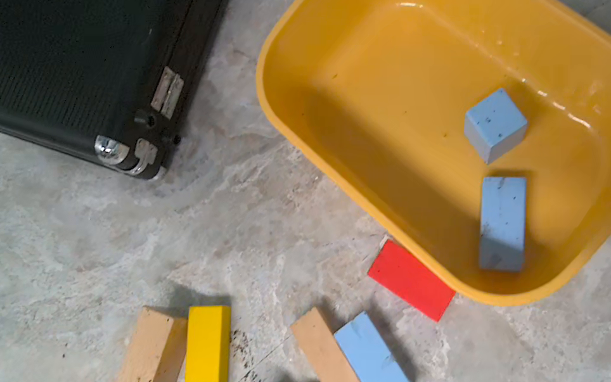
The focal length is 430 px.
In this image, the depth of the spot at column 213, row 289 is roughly 35 centimetres.
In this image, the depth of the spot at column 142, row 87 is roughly 35 centimetres.
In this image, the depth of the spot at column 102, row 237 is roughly 40 centimetres.
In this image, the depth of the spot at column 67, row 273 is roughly 40 centimetres.
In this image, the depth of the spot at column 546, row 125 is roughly 30 centimetres.
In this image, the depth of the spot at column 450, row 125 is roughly 32 centimetres.
